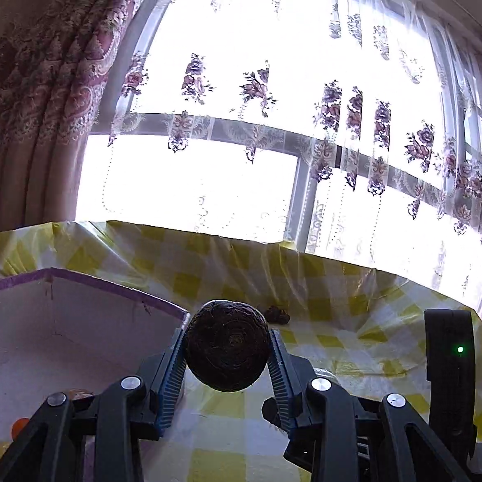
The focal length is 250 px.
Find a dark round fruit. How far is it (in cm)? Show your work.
Pixel: (228, 342)
Edges: (213, 388), (239, 303)
Size in the image = √((239 - 213)² + (388 - 303)²) = 89 px
Actual size ≈ 4.2 cm
Distance = focal length · actual size / size in the image = 250 · 4.2 / 89 = 11.8 cm
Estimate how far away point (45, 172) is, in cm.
43.3
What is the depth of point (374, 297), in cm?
60.3
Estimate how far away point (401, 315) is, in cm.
50.3
